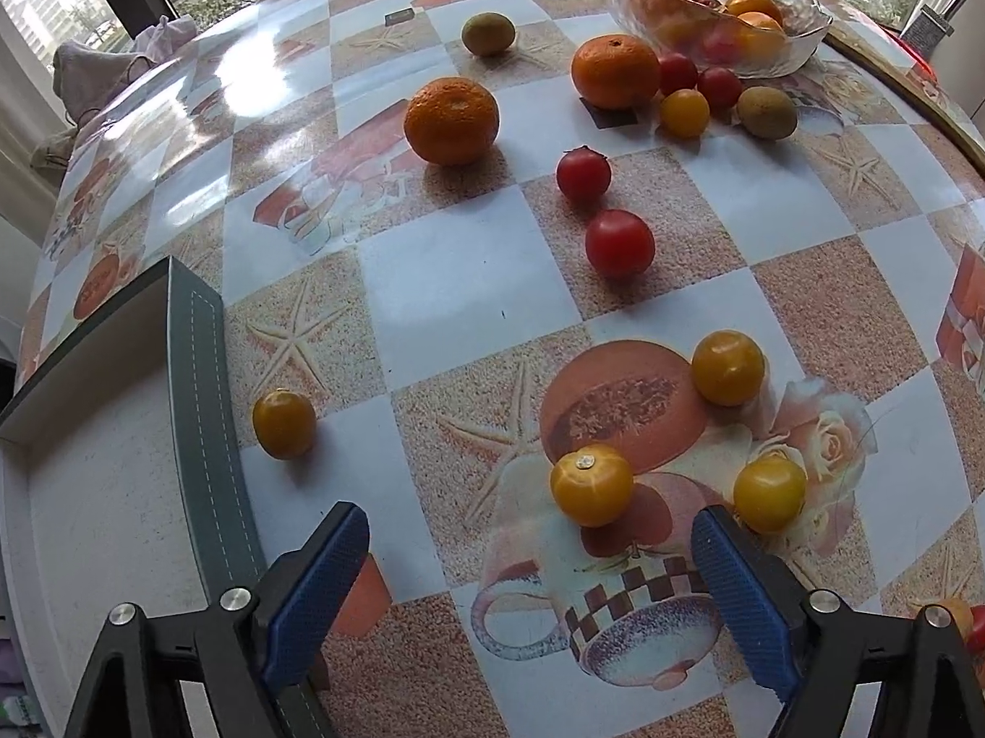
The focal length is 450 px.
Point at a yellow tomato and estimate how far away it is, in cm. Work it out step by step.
Pixel: (592, 486)
Opposite edges: (556, 503), (631, 468)
Span in the image = sqrt((631 - 556)**2 + (503 - 468)**2) = 83 px
Physical span ~ 2.1 cm
Distance from the camera = focal length * physical span / span in the image = 450 * 2.1 / 83 = 11.4 cm
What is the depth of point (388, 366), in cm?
14.0
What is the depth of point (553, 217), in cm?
15.2
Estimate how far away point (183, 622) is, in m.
0.056
